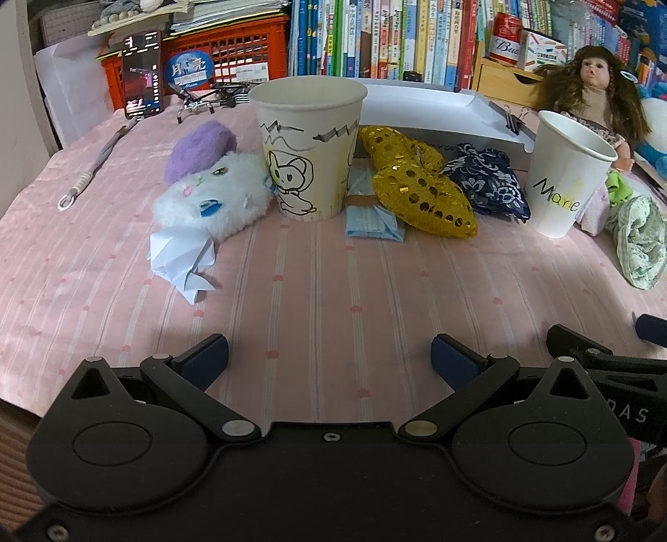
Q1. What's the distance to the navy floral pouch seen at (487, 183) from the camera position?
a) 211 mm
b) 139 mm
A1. a

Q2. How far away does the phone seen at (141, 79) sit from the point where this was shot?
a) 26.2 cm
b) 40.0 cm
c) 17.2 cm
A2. b

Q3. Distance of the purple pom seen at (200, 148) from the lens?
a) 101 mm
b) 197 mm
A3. b

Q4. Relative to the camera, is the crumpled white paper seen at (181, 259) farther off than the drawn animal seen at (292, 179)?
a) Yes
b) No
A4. b

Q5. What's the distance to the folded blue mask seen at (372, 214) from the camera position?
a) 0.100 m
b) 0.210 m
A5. b

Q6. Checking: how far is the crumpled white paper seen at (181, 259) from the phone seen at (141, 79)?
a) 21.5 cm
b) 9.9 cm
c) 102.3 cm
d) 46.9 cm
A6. d

